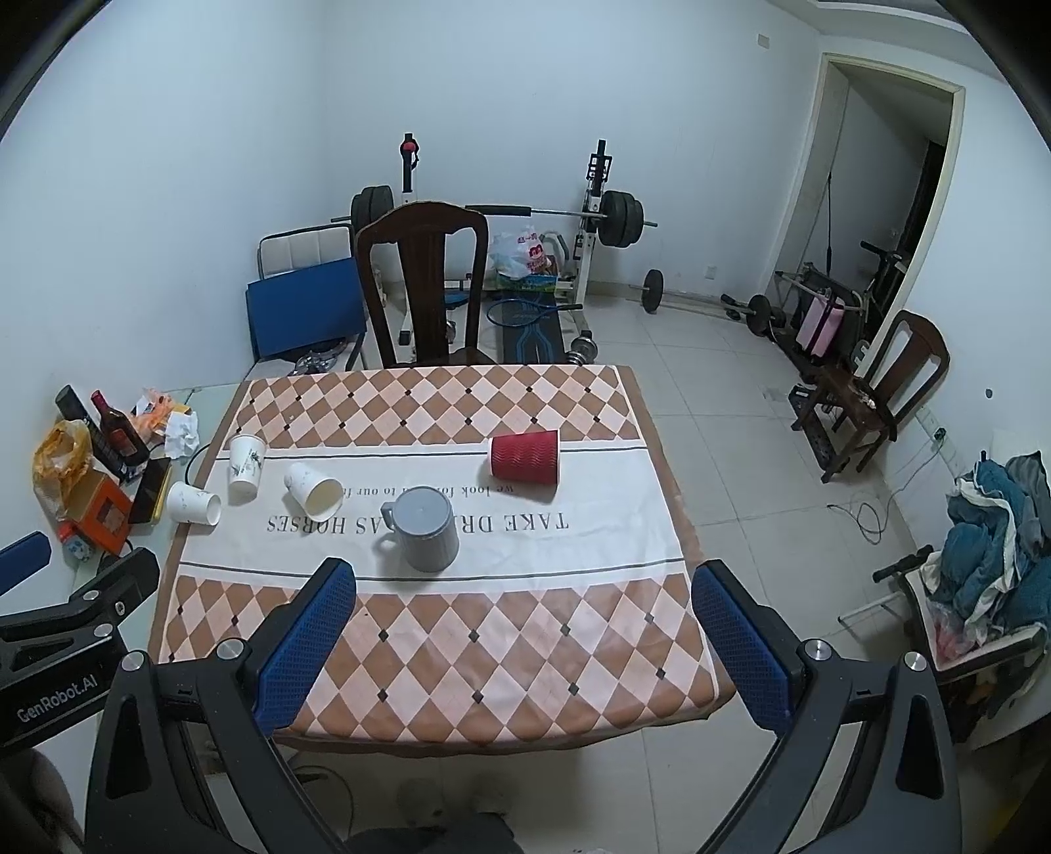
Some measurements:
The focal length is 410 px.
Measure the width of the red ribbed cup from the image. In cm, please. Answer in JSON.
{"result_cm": 10}
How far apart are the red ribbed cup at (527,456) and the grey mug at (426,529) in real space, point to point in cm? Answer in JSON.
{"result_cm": 19}
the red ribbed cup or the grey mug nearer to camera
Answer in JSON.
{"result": "grey mug"}
